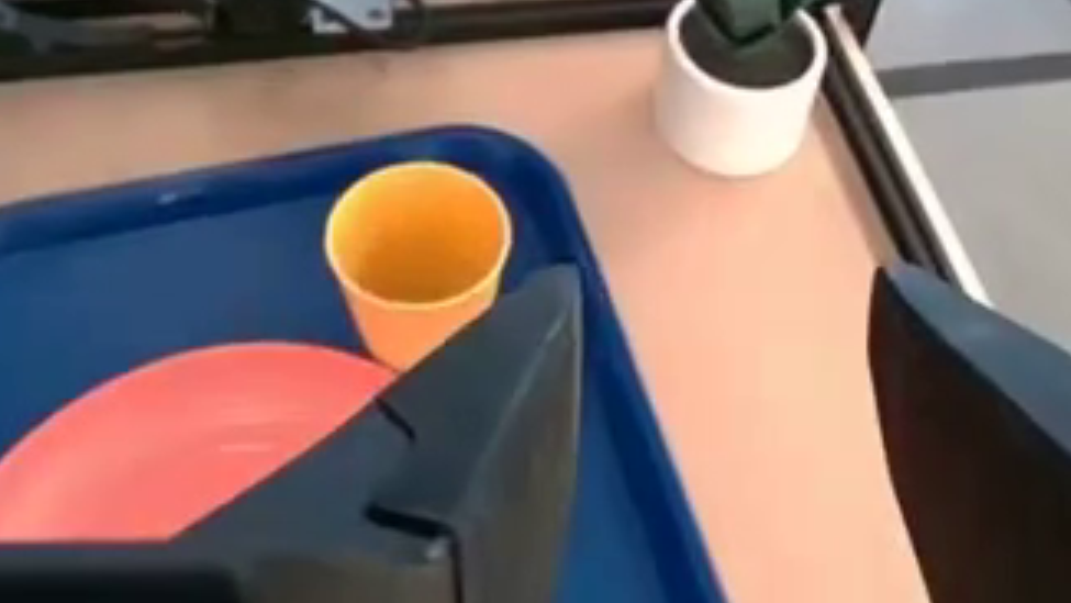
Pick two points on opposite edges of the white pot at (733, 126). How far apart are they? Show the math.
True span ≈ 9.3 cm
Edge pixels: (661, 80), (811, 102)
Span in the image = √((811 - 661)² + (102 - 80)²) = 152 px
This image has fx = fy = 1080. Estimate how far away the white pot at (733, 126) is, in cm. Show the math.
Depth = focal length · true span / span in the image = 1080 · 9.3 / 152 = 66.1 cm
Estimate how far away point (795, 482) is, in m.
0.57
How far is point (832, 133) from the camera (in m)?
0.73
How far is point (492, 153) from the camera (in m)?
0.65
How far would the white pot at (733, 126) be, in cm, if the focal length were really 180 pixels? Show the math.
Depth = focal length · true span / span in the image = 180 · 9.3 / 152 = 11.0 cm
